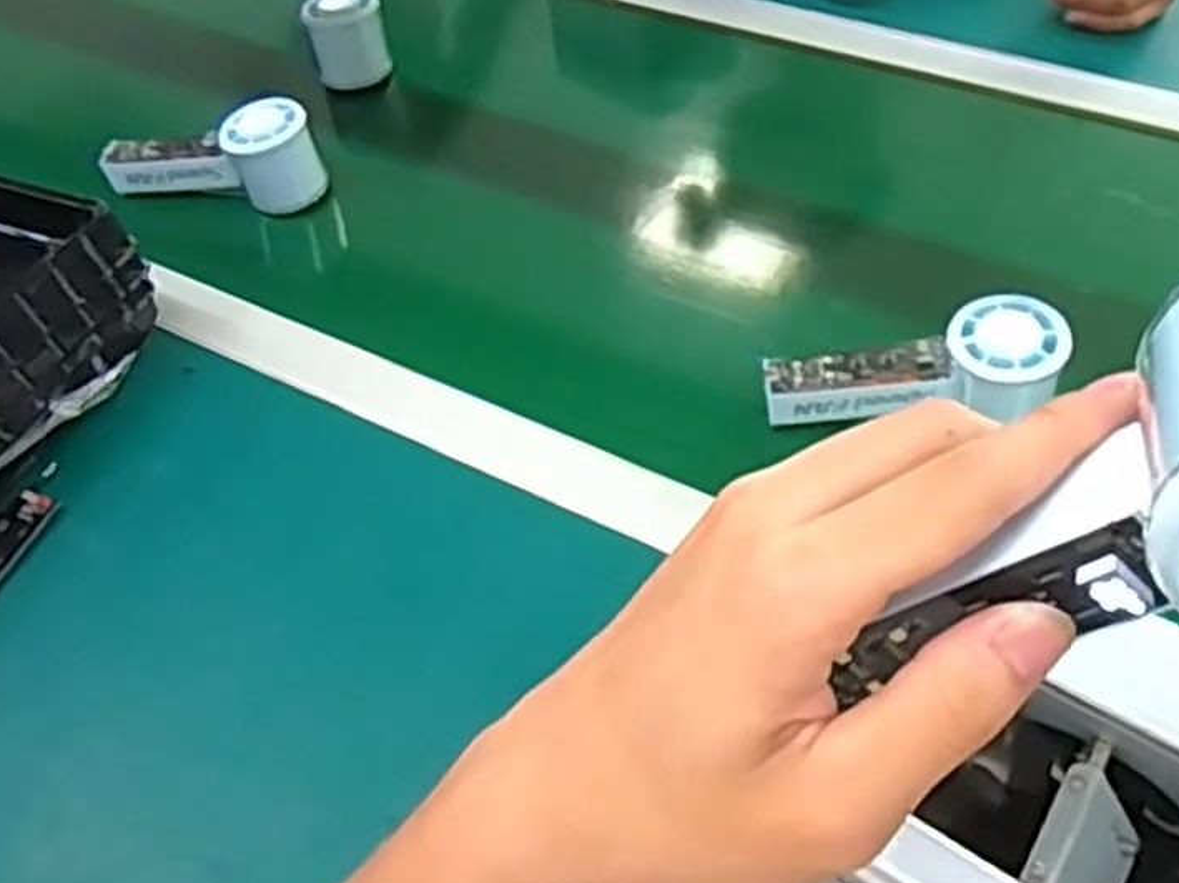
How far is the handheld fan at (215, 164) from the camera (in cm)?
76.2
